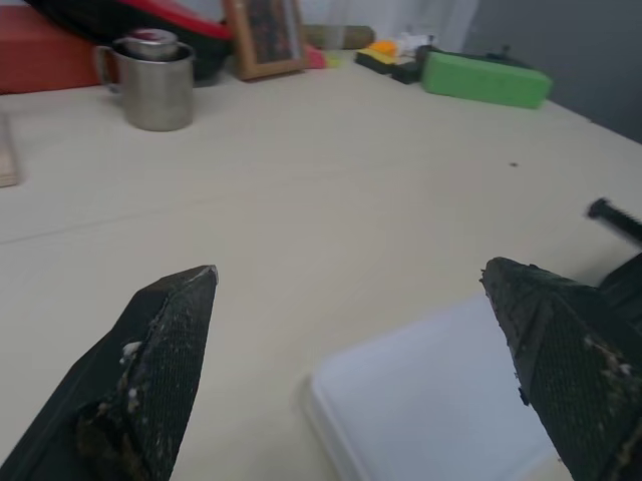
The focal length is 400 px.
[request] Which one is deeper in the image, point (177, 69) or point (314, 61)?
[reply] Point (314, 61)
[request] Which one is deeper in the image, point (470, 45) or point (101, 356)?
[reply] Point (470, 45)
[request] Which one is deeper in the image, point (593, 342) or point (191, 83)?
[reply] Point (191, 83)
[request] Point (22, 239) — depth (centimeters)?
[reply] 26.7cm
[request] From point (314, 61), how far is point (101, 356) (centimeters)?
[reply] 64.0cm
